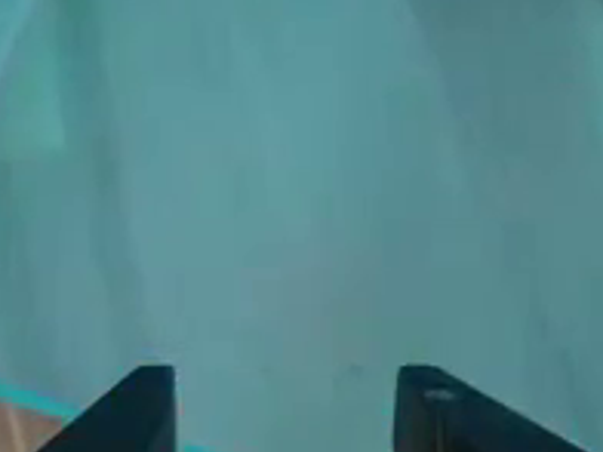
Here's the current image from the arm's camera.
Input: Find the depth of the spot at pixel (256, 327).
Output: 22.2 cm
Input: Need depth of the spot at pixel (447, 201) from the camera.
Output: 23.3 cm
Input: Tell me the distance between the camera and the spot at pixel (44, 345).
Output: 21.9 cm
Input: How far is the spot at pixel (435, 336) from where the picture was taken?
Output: 22.3 cm
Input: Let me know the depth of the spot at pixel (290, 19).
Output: 24.9 cm
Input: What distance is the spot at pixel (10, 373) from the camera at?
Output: 21.7 cm
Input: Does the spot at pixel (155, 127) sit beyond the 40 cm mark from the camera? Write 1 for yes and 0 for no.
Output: 0
